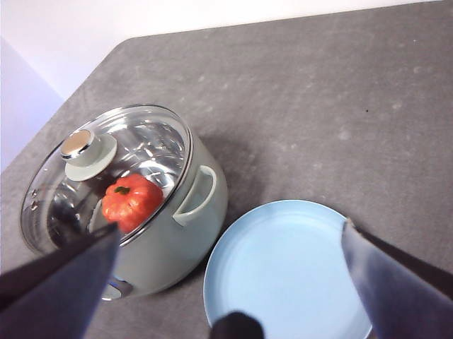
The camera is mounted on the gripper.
how far do my fingers have to go to hit the blue plate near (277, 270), each way
(in cm) Digits only. Count right and up and forward as positive.
[6, -19, 21]

